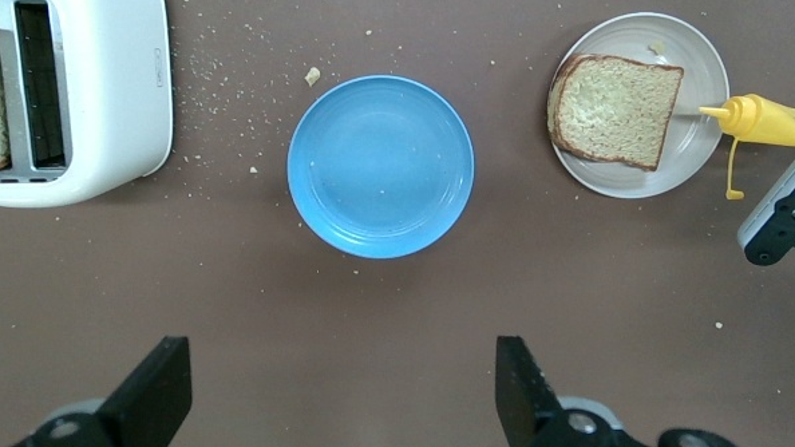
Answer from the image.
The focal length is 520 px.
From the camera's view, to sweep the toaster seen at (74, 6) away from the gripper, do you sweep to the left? yes
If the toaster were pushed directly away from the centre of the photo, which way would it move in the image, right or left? left
